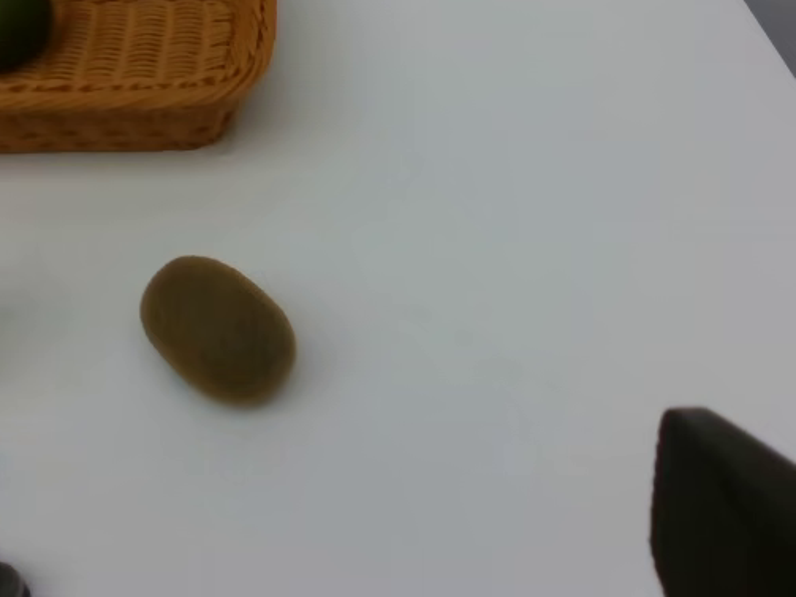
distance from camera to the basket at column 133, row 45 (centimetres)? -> Maybe 64.1 centimetres.
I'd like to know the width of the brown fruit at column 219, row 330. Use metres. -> I'd say 0.053 metres.
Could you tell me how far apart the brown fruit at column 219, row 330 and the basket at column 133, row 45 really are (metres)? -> It comes to 0.282 metres.
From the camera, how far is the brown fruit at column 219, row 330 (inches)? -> About 16.8 inches from the camera.
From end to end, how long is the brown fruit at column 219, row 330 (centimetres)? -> Around 8.2 centimetres, longest side.
